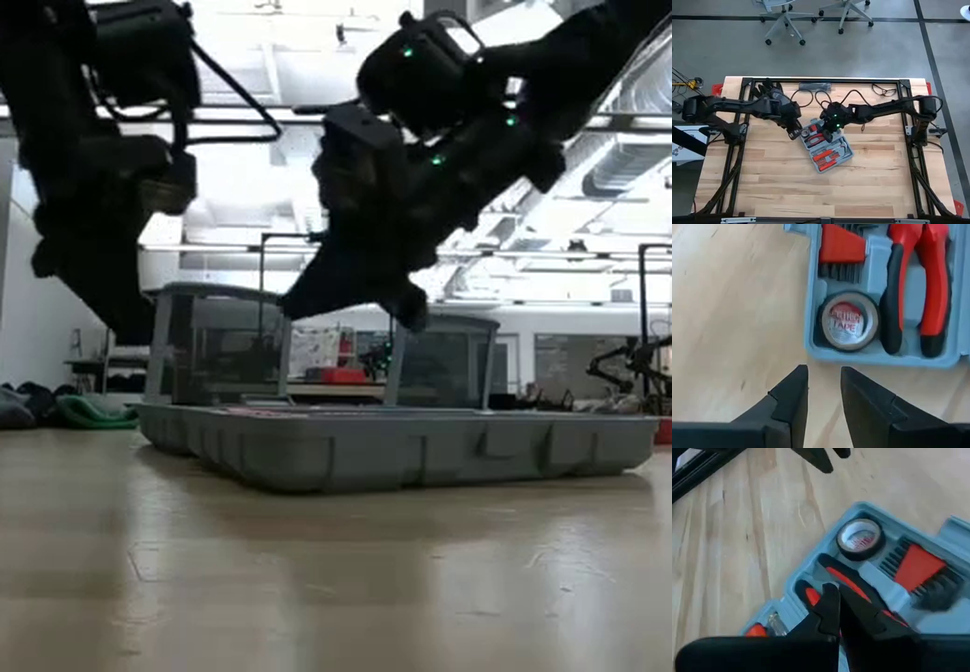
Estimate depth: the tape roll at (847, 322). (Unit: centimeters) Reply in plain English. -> Seen from the camera, the tape roll at (847, 322) lies at a depth of 17.0 centimetres.
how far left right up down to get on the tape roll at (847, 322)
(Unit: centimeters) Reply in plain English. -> The horizontal and vertical correction to target the tape roll at (847, 322) is 2.3 centimetres to the right and 0.7 centimetres up.
